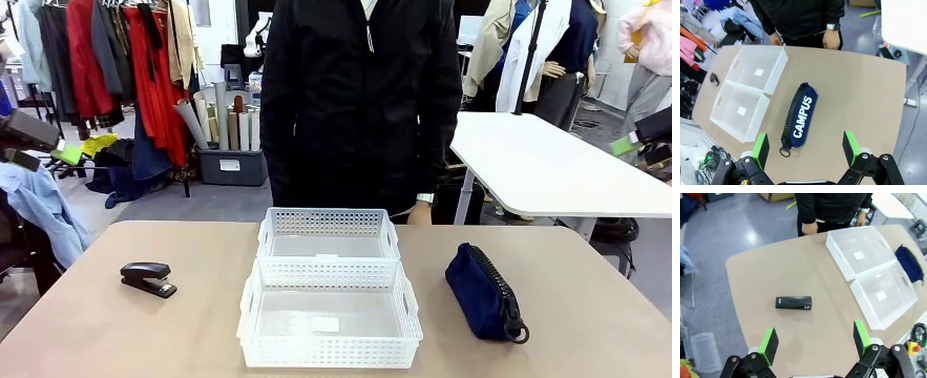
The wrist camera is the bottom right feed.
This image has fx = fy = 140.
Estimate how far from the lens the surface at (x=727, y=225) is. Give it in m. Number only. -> 1.67
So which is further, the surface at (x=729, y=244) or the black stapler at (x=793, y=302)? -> surface at (x=729, y=244)
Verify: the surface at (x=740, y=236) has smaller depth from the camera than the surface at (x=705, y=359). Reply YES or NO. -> NO
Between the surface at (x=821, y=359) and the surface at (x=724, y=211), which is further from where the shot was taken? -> surface at (x=724, y=211)
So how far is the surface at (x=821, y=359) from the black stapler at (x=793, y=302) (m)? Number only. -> 0.21
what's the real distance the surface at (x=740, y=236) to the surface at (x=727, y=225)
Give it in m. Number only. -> 0.36
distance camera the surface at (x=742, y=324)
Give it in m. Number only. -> 0.42
